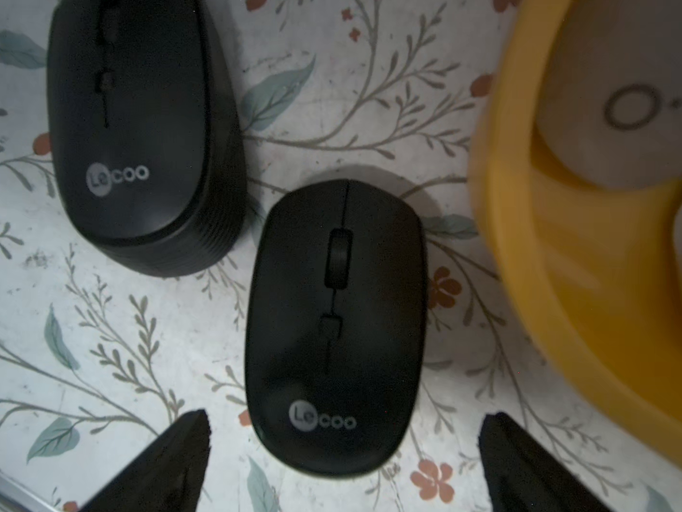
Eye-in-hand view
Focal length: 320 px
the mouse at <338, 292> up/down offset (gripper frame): 3 centimetres up.
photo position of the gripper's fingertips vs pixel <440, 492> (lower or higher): Higher.
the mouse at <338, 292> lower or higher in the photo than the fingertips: Higher.
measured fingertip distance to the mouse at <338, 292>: 4 centimetres.
